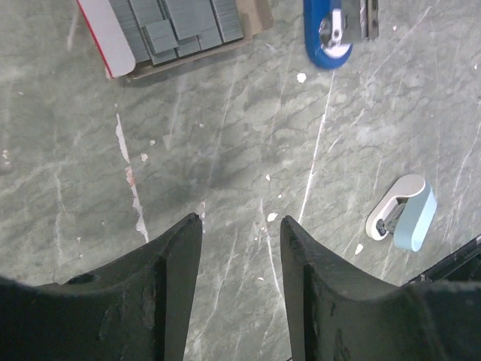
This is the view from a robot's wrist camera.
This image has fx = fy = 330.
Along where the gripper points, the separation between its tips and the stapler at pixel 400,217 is 6.7 cm.
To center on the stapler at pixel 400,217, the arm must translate right.
